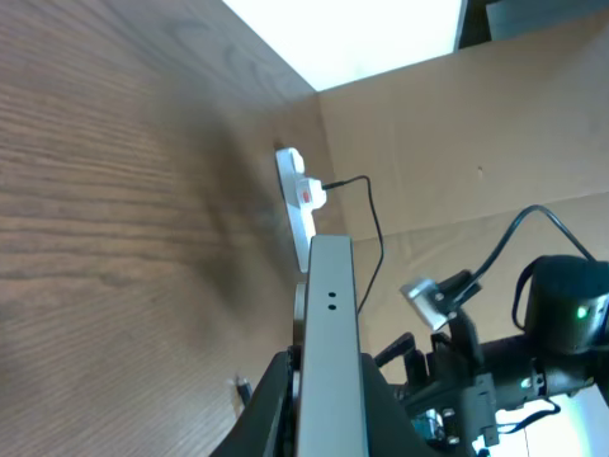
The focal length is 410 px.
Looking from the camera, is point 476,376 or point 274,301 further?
point 274,301

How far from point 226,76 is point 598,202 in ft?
2.831

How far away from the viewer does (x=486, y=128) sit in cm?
96.8

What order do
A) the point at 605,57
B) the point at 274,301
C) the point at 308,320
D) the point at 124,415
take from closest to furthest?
the point at 308,320
the point at 124,415
the point at 274,301
the point at 605,57

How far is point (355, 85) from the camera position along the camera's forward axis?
107.1cm

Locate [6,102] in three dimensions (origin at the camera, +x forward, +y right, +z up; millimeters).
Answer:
(255, -174, 74)

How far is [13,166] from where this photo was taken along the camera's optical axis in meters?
0.250

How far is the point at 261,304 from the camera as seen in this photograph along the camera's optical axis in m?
0.529

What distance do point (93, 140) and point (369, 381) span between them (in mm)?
304

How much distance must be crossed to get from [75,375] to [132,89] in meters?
0.237

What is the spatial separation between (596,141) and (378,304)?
0.650 metres

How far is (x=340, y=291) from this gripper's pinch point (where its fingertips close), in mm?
19

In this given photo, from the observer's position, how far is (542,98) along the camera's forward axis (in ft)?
3.014

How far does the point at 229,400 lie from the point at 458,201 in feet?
2.589

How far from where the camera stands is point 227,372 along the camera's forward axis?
42.0 cm

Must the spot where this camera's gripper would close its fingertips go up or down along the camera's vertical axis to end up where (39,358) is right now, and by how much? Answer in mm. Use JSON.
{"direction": "down", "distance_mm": 39}

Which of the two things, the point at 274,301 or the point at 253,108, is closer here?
the point at 274,301

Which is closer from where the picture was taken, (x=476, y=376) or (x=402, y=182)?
(x=476, y=376)

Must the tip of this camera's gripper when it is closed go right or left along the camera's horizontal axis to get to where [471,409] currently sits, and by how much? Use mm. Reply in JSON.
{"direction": "right", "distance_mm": 113}

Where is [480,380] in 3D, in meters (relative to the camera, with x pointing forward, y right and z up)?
(0.296, 0.131, -0.113)

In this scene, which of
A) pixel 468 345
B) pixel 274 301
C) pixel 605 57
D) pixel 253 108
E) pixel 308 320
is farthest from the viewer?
pixel 605 57

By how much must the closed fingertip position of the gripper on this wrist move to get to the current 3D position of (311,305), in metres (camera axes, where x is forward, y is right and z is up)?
(0.000, -0.005, 0.016)

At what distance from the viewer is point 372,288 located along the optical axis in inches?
42.98

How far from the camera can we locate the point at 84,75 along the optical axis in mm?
317

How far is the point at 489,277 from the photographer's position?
3.250 feet

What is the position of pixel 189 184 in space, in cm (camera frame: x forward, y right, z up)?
(42.3, -11.4, 4.4)

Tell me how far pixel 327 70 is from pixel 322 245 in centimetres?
93.7
